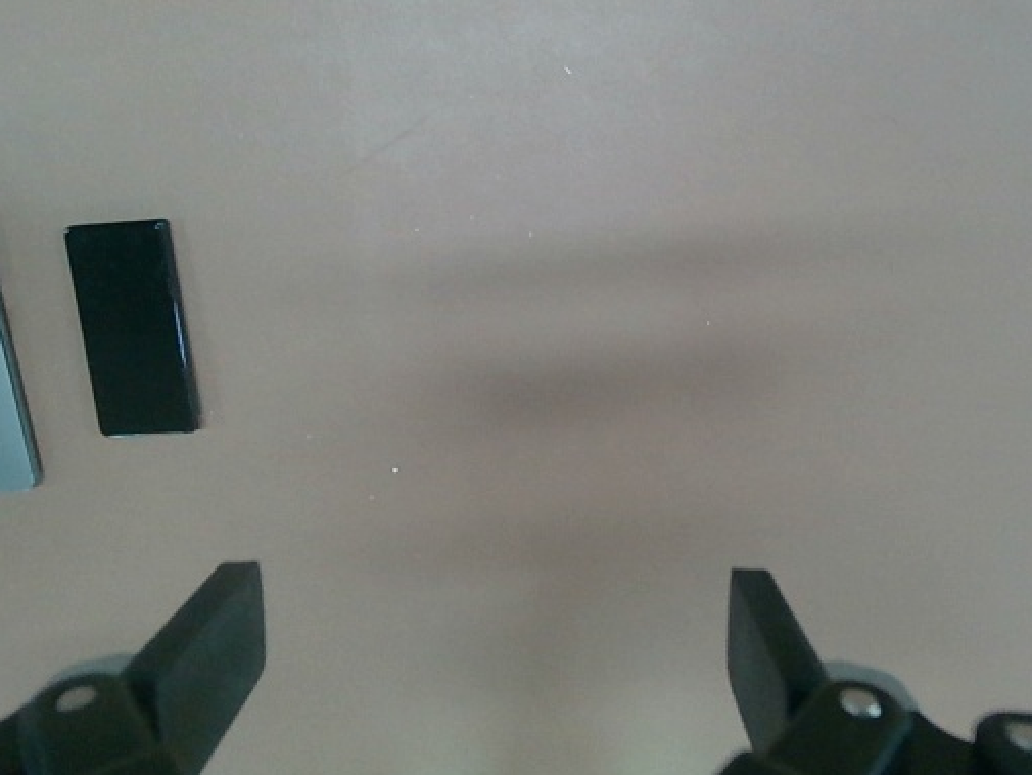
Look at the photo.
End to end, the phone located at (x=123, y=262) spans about 15.4 cm.
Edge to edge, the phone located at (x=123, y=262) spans 7.3 cm.
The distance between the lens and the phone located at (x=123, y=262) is 55.5 cm.
